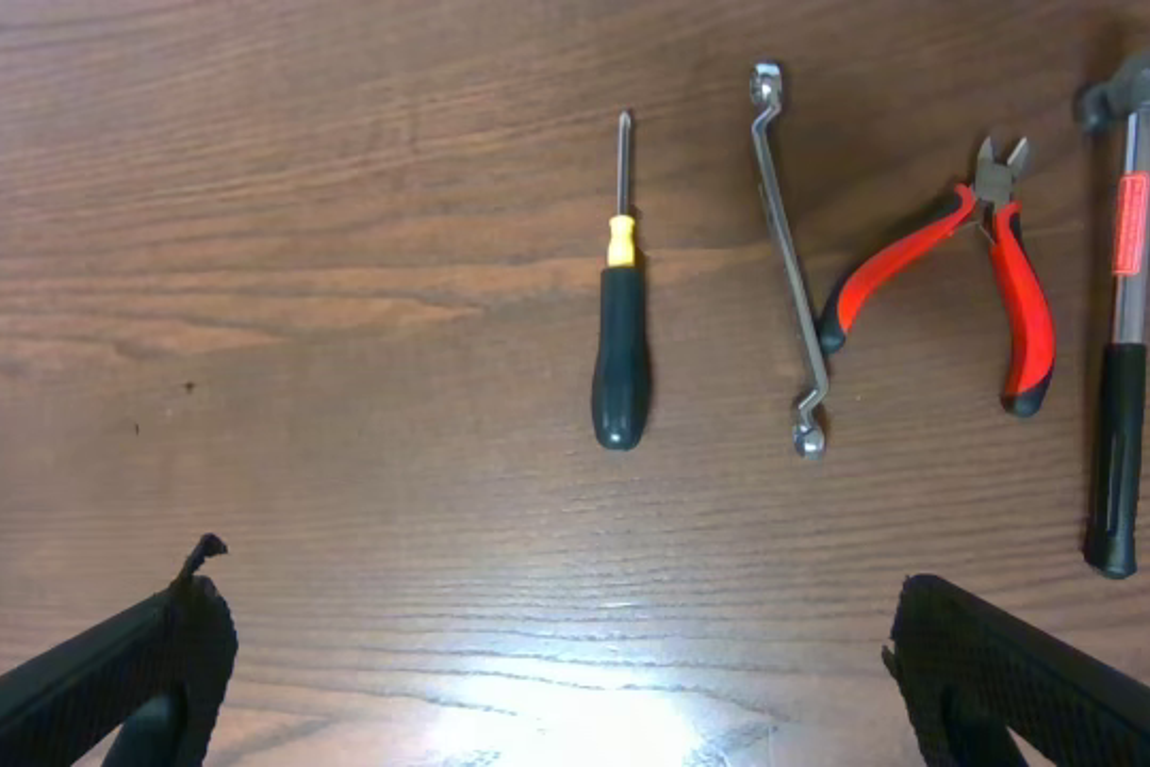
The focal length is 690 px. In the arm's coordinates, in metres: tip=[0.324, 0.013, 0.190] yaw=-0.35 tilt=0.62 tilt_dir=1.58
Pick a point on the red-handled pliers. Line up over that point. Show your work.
Red-handled pliers: pixel (984, 194)
Spot straight below the gripper: (674, 531)
Error right in the image ≈ 0.121 m
Error up in the image ≈ 0.129 m
Image right, in the arm's axes = (cos(yaw), sin(yaw)) = (cos(-0.35), sin(-0.35)) = (0.939, -0.343)
Image up, in the arm's axes = (-sin(yaw), cos(yaw)) = (0.343, 0.939)
Move = error right × image right + error up × image up = 0.121 × (0.939, -0.343) + 0.129 × (0.343, 0.939) = (0.158, 0.080) m
Target = tip + move = (0.324, 0.013) + (0.158, 0.080) = (0.482, 0.093) m
Length of the move = √(0.158² + 0.080²) = 0.177 m
Lined up to begin with (within 0.02 m)? 0.177 ≥ 0.02, so no
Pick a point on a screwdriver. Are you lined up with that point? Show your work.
Screwdriver: pixel (620, 384)
Spot straight below the gripper: (674, 531)
Error right in the image ≈ -0.019 m
Error up in the image ≈ 0.059 m
Image right, in the arm's axes = (cos(yaw), sin(yaw)) = (cos(-0.35), sin(-0.35)) = (0.939, -0.343)
Image up, in the arm's axes = (-sin(yaw), cos(yaw)) = (0.343, 0.939)
Move = error right × image right + error up × image up = -0.019 × (0.939, -0.343) + 0.059 × (0.343, 0.939) = (0.002, 0.062) m
Target = tip + move = (0.324, 0.013) + (0.002, 0.062) = (0.326, 0.075) m
Length of the move = √(0.002² + 0.062²) = 0.062 m
Lined up (within 0.02 m)? 0.062 ≥ 0.02, so no
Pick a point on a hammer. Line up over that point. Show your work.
Hammer: pixel (1138, 96)
Spot straight below the gripper: (674, 531)
Error right in the image ≈ 0.162 m
Error up in the image ≈ 0.151 m
Image right, in the arm's axes = (cos(yaw), sin(yaw)) = (cos(-0.35), sin(-0.35)) = (0.939, -0.343)
Image up, in the arm's axes = (-sin(yaw), cos(yaw)) = (0.343, 0.939)
Move = error right × image right + error up × image up = 0.162 × (0.939, -0.343) + 0.151 × (0.343, 0.939) = (0.204, 0.086) m
Target = tip + move = (0.324, 0.013) + (0.204, 0.086) = (0.528, 0.099) m
Length of the move = √(0.204² + 0.086²) = 0.221 m
Lined up to begin with (within 0.02 m)? 0.221 ≥ 0.02, so no
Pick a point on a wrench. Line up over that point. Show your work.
Wrench: pixel (767, 82)
Spot straight below the gripper: (674, 531)
Error right in the image ≈ 0.043 m
Error up in the image ≈ 0.185 m
Image right, in the arm's axes = (cos(yaw), sin(yaw)) = (cos(-0.35), sin(-0.35)) = (0.939, -0.343)
Image up, in the arm's axes = (-sin(yaw), cos(yaw)) = (0.343, 0.939)
Move = error right × image right + error up × image up = 0.043 × (0.939, -0.343) + 0.185 × (0.343, 0.939) = (0.104, 0.159) m
Target = tip + move = (0.324, 0.013) + (0.104, 0.159) = (0.428, 0.172) m
Length of the move = √(0.104² + 0.159²) = 0.190 m
Lined up to begin with (within 0.02 m)? 0.190 ≥ 0.02, so no
